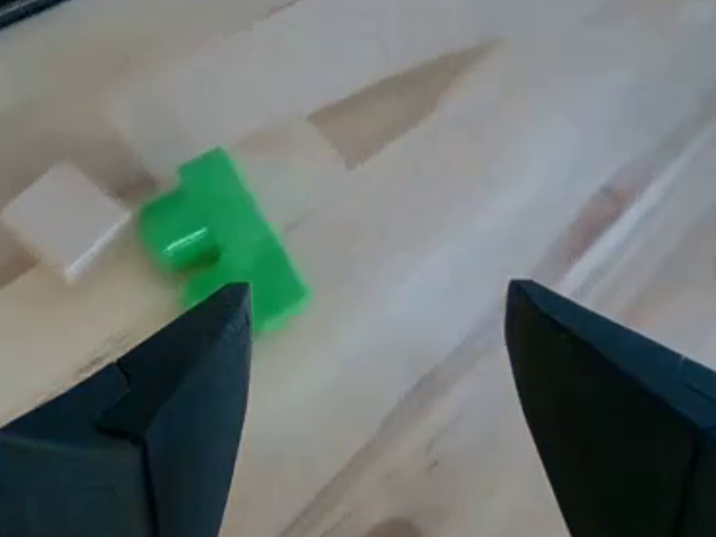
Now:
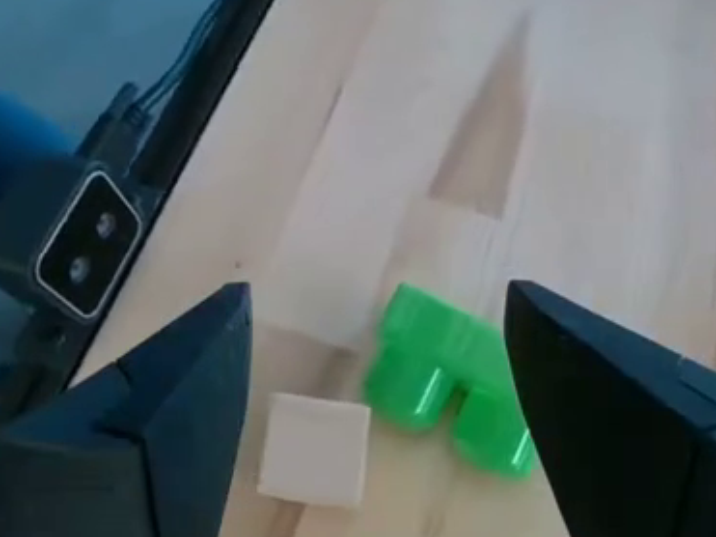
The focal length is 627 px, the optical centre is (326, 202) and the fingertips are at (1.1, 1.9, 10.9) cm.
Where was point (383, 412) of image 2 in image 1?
[143, 237]
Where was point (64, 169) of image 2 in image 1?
out of view
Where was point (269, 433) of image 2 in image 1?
[34, 185]
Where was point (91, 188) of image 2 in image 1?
out of view
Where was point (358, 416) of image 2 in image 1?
[115, 214]
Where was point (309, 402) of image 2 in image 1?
[84, 181]
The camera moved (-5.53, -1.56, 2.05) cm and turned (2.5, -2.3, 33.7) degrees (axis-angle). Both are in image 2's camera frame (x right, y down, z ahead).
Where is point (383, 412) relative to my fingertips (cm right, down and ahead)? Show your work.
In image 1: (143, 237)
Lens distortion: small
Corrected for the turn = (143, 237) rotated by (-2.5, 2.3, -33.7) degrees = (225, 351)
Disparity in x = 225 − 383 = -158 px
Pixels from centre = 225 − 326 = -101 px
Depth = (focal length × move right − pixels from centre × move ahead) / disparity = (627 × (-5.53) − (-101) × 2.05) / (-158) = (-3467.31 − (-207.05)) / (-158) = -3260.26 / (-158) = 20.6 cm
Right of the camera = (x − centre x) × depth / focal length = (383 − 326) × 20.6 / 627 = 1.9 cm
Down from the camera = (y − centre y) × depth / focal length = (412 − 202) × 20.6 / 627 = 6.9 cm
From the fingertips = (right, down, depth) − fingertips = (1.9, 6.9, 20.6) − (1.1, 1.9, 10.9) = (0.8, 5.0, 9.7) cm
Would closing now pinch that exact spot? no
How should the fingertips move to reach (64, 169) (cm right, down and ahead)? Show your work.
In image 1: out of view, so can't triangulate
Depth ≈ 20.6 cm
Right of the camera = (x − centre x) × depth / focal length = (64 − 326) × 20.6 / 627 = -8.6 cm
Down from the camera = (y − centre y) × depth / focal length = (169 − 202) × 20.6 / 627 = -1.1 cm
From the fingertips = (right, down, depth) − fingertips = (-8.6, -1.1, 20.6) − (1.1, 1.9, 10.9) = (-9.7, -3.0, 9.7) cm
Would closing now pinch that exact spot? no
